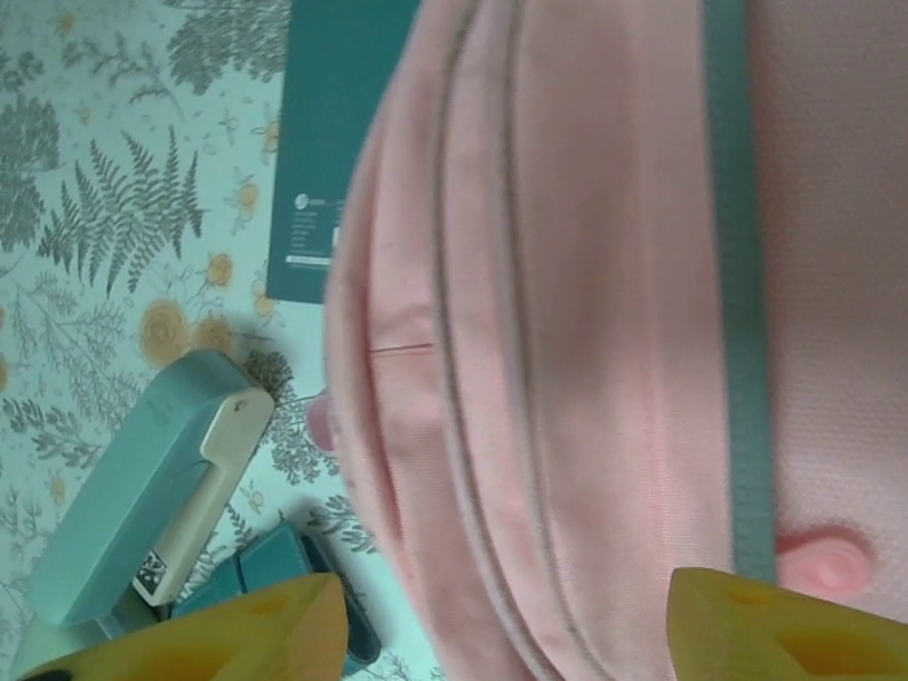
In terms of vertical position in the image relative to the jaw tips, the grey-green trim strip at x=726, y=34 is further up.
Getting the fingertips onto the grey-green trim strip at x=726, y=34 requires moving 0.053 metres right, 0.084 metres up and 0.092 metres forward.
